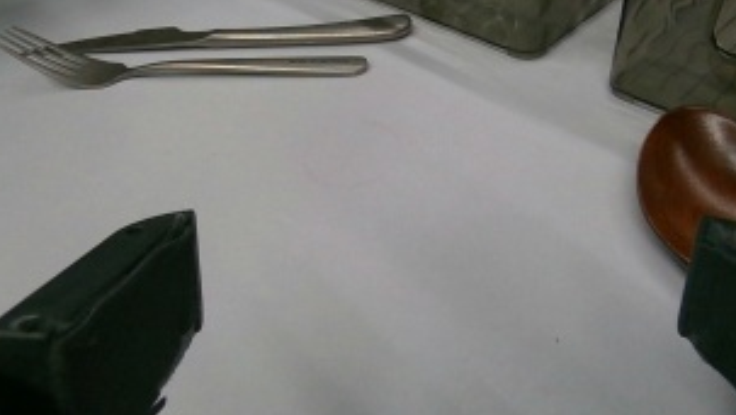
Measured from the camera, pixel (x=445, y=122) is 21.5 centimeters away.
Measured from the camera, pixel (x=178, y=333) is 8.0 centimeters away.
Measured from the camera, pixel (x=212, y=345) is 16.3 centimeters away.
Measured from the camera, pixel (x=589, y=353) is 14.1 centimeters away.
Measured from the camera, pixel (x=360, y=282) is 17.0 centimeters away.
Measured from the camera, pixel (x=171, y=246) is 7.6 centimeters away.
